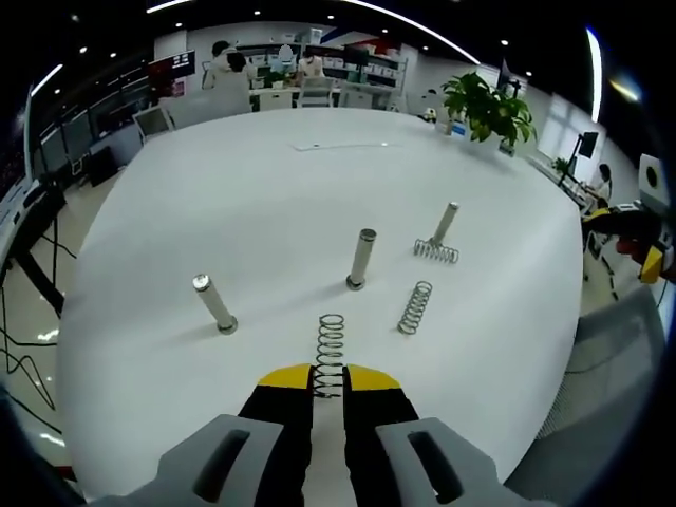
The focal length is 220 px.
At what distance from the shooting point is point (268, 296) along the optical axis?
7.09 inches

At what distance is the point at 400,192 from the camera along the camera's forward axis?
325 millimetres

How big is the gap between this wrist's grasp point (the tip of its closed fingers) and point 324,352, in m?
0.038

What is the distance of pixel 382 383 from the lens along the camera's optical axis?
8.5 centimetres

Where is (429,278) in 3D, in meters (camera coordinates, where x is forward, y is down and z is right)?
(0.210, 0.015, 0.097)

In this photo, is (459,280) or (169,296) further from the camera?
(459,280)

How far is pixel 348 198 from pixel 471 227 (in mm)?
190

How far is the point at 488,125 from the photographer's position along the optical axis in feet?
1.714

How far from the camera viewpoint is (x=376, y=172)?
14.46 inches

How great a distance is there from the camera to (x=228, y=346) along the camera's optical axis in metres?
0.146

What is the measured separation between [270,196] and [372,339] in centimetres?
22.1

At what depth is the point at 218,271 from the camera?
0.191m

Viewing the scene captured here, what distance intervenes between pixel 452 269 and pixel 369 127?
62.2cm

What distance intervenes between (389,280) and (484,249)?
164 millimetres

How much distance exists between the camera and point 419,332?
16.9cm

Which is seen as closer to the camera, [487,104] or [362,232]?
[362,232]

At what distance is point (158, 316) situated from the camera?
0.150 meters

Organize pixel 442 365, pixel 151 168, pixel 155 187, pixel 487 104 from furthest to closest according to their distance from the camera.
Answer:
1. pixel 487 104
2. pixel 151 168
3. pixel 155 187
4. pixel 442 365

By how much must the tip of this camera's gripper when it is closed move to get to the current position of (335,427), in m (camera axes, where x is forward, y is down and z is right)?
(0.001, 0.048, -0.002)

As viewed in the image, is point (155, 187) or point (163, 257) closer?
point (163, 257)

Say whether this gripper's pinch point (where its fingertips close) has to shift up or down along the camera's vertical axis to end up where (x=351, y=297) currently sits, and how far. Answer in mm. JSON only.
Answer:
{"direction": "up", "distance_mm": 29}

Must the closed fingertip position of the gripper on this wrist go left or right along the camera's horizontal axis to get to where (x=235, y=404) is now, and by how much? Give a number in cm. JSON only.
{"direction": "left", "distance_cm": 6.9}

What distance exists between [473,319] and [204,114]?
1.245 meters

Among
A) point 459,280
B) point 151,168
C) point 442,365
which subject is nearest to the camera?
point 442,365

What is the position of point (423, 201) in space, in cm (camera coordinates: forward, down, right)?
(31.6, -9.6, 13.9)

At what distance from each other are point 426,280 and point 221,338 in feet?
0.629

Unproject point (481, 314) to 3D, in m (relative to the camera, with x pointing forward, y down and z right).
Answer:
(0.183, 0.051, 0.148)
